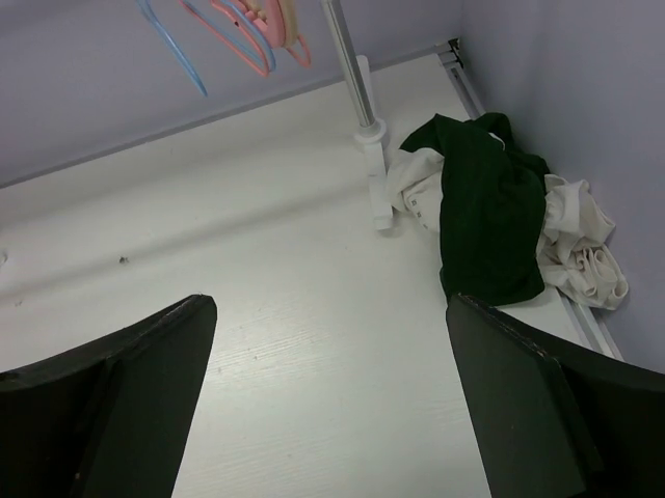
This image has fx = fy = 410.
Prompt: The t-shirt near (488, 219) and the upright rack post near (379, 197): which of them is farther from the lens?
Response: The upright rack post is the more distant one.

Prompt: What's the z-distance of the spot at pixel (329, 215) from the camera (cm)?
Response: It's roughly 63.4 cm from the lens.

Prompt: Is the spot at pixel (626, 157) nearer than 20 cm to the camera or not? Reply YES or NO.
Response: NO

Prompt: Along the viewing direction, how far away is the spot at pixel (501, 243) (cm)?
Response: Close to 47.8 cm.

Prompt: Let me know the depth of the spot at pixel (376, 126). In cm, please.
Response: 65.5 cm from the camera.

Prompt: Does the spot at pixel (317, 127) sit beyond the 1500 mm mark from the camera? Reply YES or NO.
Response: NO

